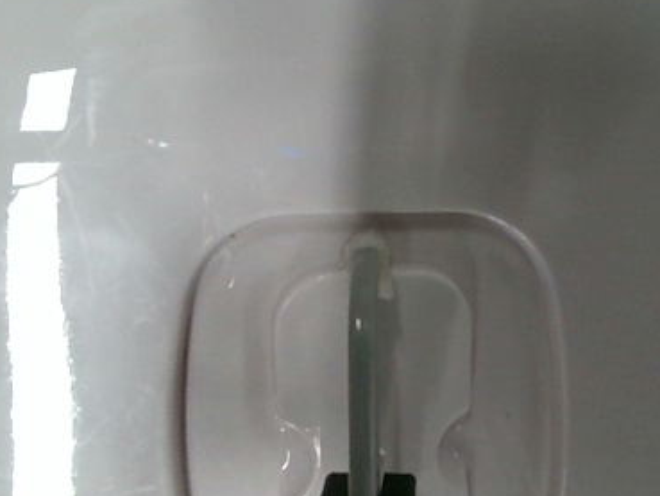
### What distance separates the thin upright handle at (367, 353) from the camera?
196 mm.

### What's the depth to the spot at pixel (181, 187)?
230 mm.

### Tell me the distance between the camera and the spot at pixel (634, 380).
246 mm.

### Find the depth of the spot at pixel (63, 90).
223 mm.

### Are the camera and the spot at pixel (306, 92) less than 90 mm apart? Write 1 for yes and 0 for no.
0

